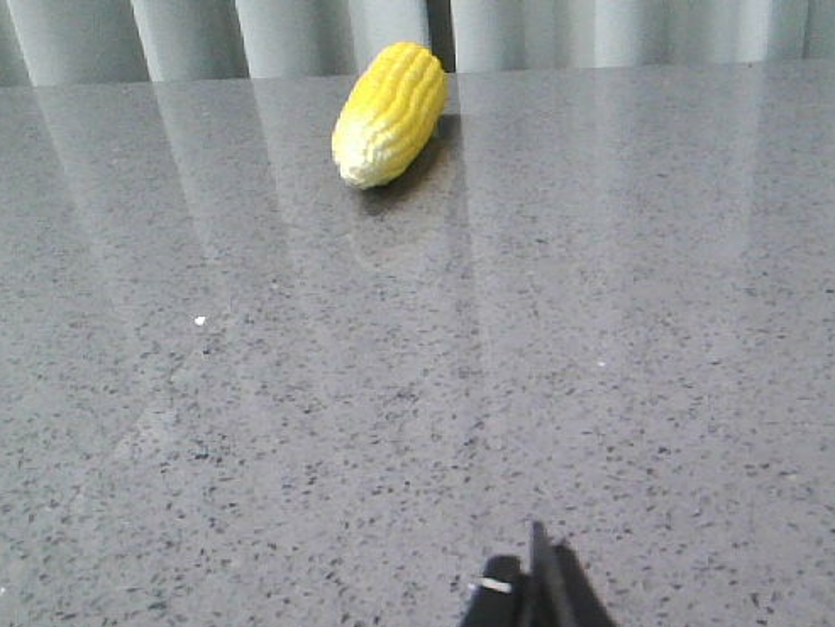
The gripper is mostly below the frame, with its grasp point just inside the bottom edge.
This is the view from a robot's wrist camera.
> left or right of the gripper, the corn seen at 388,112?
left
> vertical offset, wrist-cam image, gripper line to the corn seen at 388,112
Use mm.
up 52 millimetres
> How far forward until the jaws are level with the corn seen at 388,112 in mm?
around 362 millimetres
